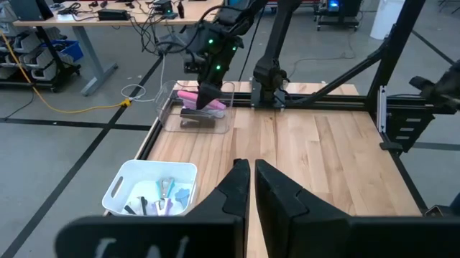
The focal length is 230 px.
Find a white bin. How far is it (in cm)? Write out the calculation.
Pixel: (139, 174)
Opposite edges: (149, 161), (149, 205)
Size in pixels = 205 - 161 = 44 px
Physical size: about 11.1 cm
Depth = focal length * physical size / size in pixels = 230 * 11.1 / 44 = 58.0 cm
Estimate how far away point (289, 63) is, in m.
2.92
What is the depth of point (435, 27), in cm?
357.9
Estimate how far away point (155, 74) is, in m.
2.90
